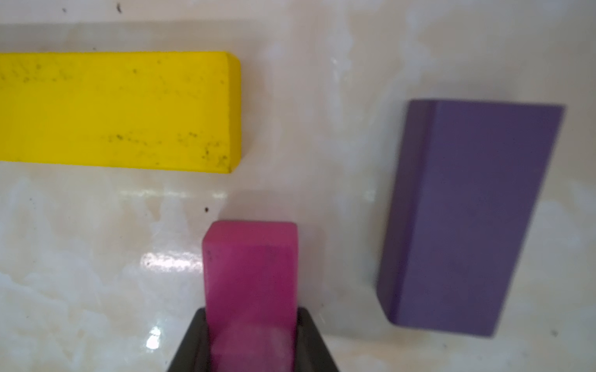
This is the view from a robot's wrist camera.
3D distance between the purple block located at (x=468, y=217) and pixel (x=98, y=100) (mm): 106
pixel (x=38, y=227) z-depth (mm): 92
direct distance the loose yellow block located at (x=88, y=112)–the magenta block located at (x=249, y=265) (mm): 63
